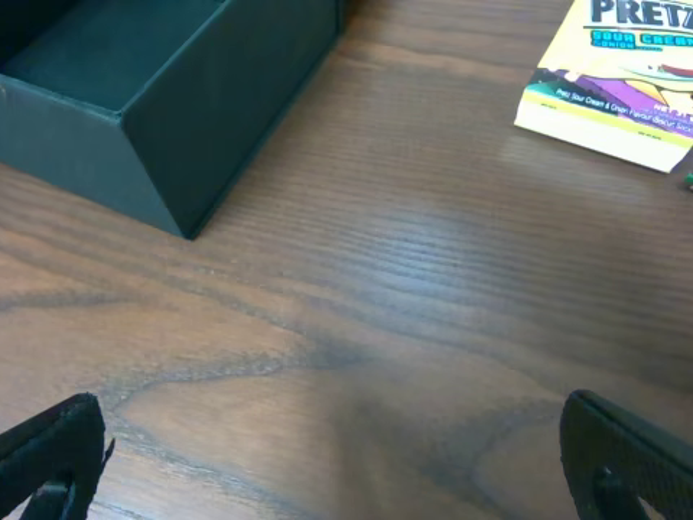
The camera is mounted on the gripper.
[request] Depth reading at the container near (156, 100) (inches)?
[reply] 6.6
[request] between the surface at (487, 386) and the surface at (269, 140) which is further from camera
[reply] surface at (269, 140)
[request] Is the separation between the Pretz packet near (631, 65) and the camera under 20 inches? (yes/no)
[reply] Yes.
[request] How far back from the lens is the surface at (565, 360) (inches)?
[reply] 7.5
